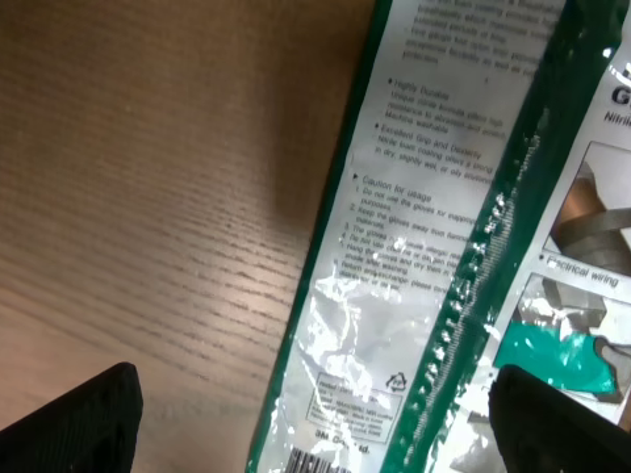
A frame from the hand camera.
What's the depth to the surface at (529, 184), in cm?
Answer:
14.2 centimeters from the camera.
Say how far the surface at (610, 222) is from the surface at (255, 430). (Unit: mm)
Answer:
Around 157 millimeters, point to point.
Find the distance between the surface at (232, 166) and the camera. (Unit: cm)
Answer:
I'd say 16.1 centimeters.
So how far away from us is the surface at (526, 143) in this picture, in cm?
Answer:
The camera is 13.9 centimeters from the surface at (526, 143).
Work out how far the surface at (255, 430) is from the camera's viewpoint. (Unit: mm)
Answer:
Close to 181 millimeters.
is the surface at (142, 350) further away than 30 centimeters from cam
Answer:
no
